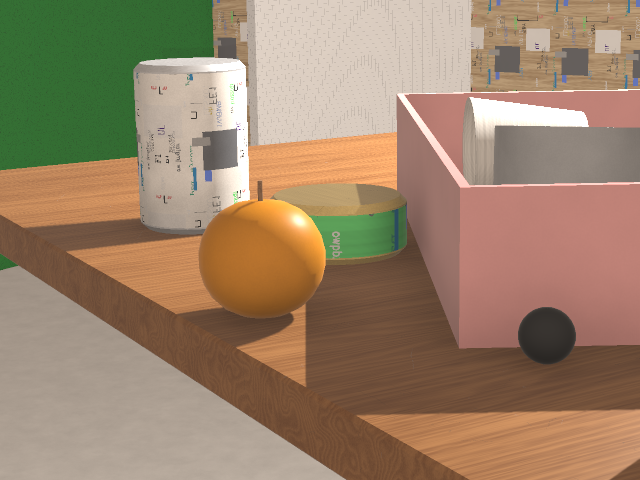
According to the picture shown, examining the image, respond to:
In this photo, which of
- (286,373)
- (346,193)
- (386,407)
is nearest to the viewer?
(386,407)

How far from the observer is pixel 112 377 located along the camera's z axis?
3.495 metres

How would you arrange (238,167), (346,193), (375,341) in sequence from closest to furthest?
1. (375,341)
2. (346,193)
3. (238,167)

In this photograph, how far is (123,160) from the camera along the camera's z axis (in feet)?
3.805

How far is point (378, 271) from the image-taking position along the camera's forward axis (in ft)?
2.420

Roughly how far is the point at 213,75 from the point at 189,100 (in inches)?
0.87

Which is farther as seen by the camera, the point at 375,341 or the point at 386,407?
the point at 375,341

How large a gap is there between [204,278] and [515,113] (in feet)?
1.062

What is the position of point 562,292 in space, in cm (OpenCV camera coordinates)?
(11.0, 2.4, 58.6)

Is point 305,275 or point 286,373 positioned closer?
point 286,373

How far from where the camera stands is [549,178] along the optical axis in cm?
73.6

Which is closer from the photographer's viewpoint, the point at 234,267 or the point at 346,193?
the point at 234,267

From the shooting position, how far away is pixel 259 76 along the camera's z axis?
3633 millimetres

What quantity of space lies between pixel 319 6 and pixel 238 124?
9.535 ft

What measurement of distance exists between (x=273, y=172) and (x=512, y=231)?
1.705 feet

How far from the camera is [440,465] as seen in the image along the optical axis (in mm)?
458

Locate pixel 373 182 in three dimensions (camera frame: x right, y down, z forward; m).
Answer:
(0.043, -0.046, 1.026)

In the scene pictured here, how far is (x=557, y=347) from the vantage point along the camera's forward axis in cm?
55.4

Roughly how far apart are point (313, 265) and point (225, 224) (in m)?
0.047

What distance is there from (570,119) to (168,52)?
4555 mm

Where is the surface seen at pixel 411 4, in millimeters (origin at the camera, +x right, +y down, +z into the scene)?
(273, -702, 3843)

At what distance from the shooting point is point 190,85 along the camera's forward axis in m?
0.820

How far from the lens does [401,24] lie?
151.09 inches
